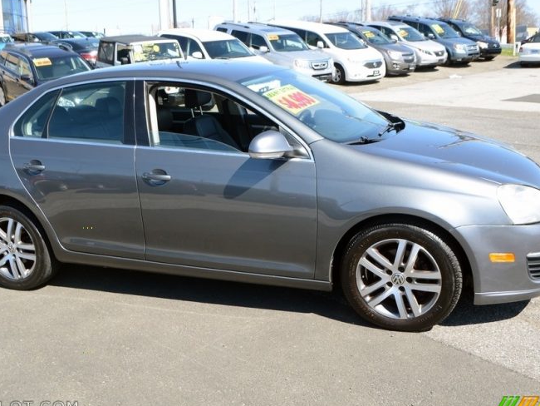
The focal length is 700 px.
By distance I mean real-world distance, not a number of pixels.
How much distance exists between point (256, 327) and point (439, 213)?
1363 mm

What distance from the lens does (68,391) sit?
3.77 meters

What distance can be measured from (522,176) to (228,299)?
2133 millimetres

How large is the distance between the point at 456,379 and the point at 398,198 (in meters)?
1.05

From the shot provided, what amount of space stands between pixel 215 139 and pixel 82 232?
1201mm

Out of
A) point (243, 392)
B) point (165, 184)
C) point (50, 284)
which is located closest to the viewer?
point (243, 392)

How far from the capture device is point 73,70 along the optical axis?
15361 mm

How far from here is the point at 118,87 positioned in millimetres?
4881

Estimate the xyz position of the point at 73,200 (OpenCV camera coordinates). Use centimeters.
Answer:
(-139, -1, 488)

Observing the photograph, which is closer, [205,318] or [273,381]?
[273,381]

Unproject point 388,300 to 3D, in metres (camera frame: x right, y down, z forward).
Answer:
(0.74, 0.61, 4.38)

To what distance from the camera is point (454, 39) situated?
2827 cm

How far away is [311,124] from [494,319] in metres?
1.72

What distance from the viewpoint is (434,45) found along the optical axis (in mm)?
26463

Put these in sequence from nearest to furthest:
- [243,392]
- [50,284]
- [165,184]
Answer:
[243,392]
[165,184]
[50,284]

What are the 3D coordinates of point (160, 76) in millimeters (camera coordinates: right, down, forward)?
(-763, -879, 4818)

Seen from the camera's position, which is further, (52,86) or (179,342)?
(52,86)

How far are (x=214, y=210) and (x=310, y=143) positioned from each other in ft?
2.46

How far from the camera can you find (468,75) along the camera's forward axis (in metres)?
25.6

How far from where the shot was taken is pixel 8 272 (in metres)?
5.28

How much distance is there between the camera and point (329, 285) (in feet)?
14.5

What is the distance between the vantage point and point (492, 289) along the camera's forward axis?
414 centimetres

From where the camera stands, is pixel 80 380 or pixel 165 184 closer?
pixel 80 380
